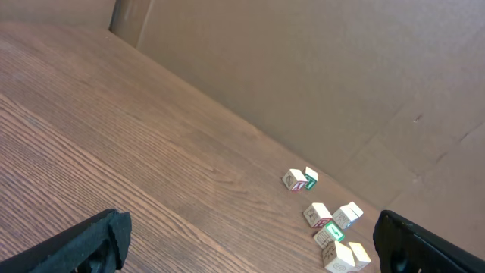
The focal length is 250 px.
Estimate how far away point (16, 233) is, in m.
0.204
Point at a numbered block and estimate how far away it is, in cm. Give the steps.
Position in the image: (342, 252)
Edge pixels: (323, 259), (352, 255)
Apparent size = √((352 − 323)² + (259 − 255)²) = 29 px
Physical size ≈ 4.2 cm
Depth = focal length × physical size / apparent size = 250 × 4.2 / 29 = 36.2 cm
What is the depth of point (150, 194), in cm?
30.4
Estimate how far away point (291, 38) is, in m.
0.562
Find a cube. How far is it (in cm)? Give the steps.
Position in the image: (317, 214)
Edge pixels: (309, 222), (326, 208)
Apparent size = √((326 − 309)² + (222 − 208)²) = 22 px
Physical size ≈ 3.8 cm
Depth = focal length × physical size / apparent size = 250 × 3.8 / 22 = 43.2 cm
